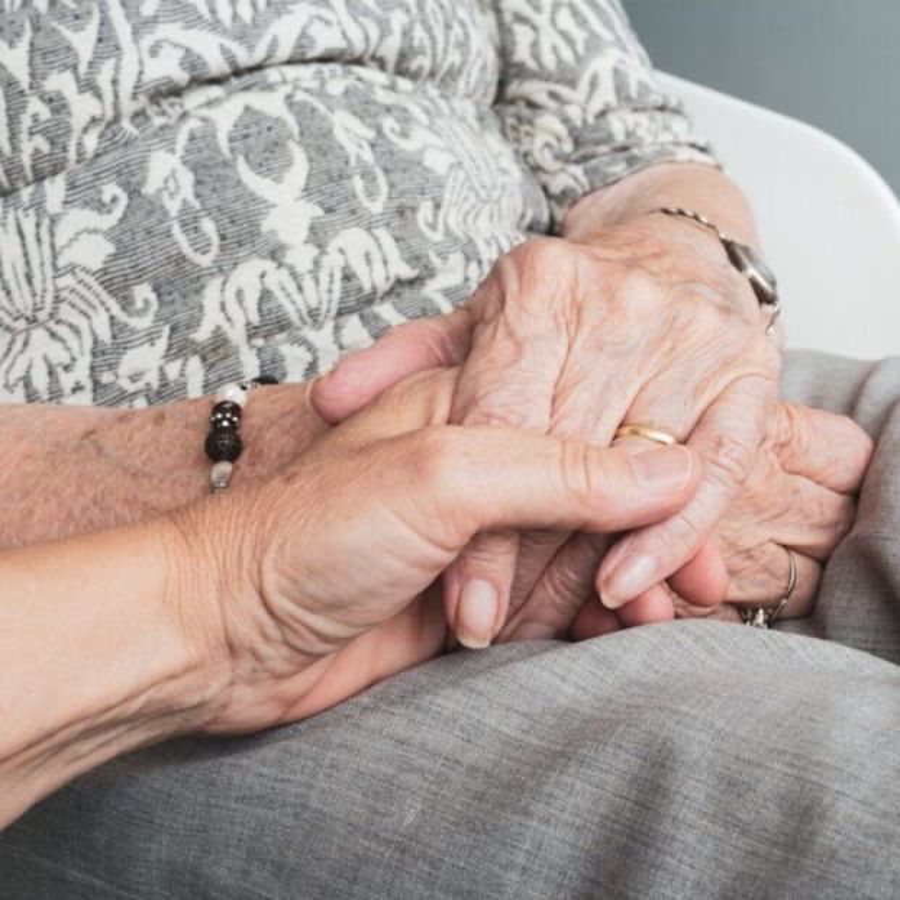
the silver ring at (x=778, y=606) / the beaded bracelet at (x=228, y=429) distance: 159 millimeters.
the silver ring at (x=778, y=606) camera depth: 531 millimeters.
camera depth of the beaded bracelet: 506 millimeters.
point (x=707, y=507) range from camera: 494 millimeters.
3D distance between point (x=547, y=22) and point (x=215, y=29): 157 millimeters.
